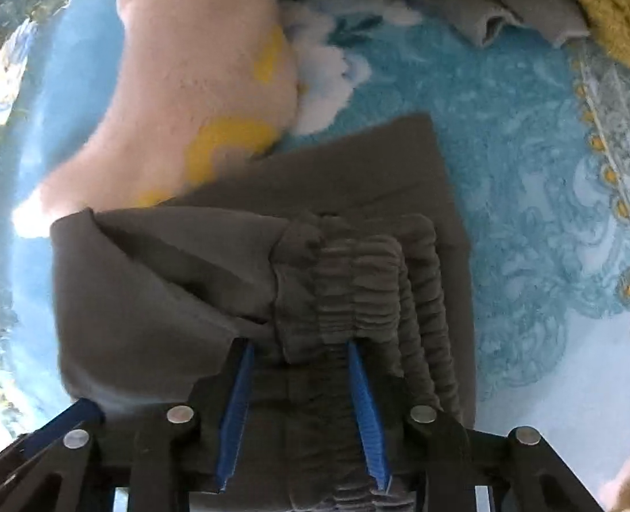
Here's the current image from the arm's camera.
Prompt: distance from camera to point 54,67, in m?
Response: 0.299 m

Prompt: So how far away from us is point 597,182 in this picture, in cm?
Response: 13.1 cm

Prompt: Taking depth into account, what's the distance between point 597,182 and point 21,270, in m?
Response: 0.565 m

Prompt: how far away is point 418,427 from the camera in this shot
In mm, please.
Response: 65 mm

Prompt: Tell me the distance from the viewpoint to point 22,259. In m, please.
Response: 0.341 m

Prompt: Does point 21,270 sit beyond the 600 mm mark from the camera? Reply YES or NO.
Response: NO

